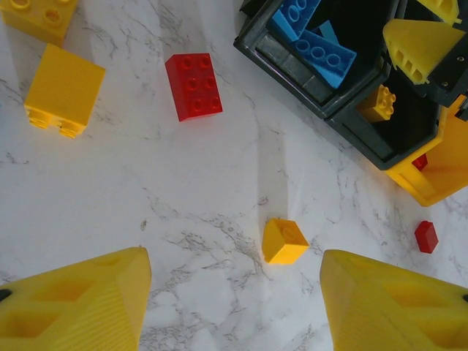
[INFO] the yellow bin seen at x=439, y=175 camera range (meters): 0.40
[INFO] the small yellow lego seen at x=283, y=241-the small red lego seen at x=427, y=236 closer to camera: small yellow lego
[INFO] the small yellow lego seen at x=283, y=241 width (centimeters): 4
